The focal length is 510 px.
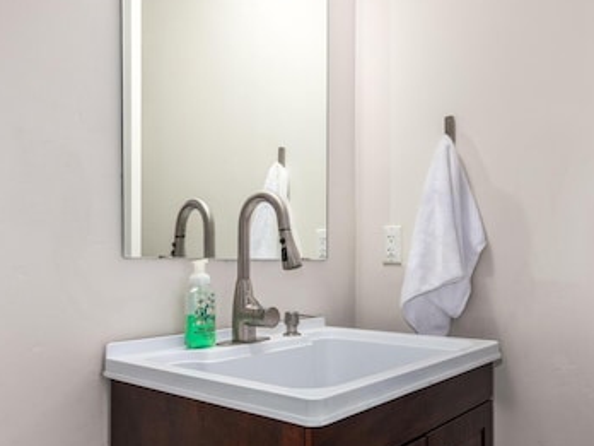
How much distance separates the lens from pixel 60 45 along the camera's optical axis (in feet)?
3.51

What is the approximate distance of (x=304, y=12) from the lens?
159cm

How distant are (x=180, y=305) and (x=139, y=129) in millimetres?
391

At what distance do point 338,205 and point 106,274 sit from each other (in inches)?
29.6

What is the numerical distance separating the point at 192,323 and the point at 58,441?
0.31 metres

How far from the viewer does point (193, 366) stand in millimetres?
1038

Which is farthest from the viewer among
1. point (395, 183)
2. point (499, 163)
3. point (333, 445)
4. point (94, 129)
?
point (395, 183)

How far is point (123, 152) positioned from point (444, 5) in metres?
0.97

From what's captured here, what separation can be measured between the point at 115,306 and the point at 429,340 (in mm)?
709

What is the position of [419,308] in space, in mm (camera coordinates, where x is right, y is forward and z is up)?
(339, 1360, -236)

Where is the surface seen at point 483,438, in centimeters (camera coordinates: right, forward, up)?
(44, 113, -51)

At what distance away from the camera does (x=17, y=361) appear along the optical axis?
97 centimetres

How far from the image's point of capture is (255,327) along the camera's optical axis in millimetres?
1216

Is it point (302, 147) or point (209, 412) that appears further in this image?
point (302, 147)

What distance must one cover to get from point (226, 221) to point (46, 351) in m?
0.50

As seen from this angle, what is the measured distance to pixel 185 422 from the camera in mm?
900

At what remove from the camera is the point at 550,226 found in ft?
3.98

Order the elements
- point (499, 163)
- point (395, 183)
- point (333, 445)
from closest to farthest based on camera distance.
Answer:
point (333, 445), point (499, 163), point (395, 183)

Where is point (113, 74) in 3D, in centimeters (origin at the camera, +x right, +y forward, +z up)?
(-36, 114, 30)

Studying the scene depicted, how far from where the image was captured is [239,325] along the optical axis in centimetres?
121

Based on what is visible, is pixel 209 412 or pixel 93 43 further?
pixel 93 43

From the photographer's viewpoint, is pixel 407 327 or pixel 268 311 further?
pixel 407 327

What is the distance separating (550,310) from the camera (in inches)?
47.3
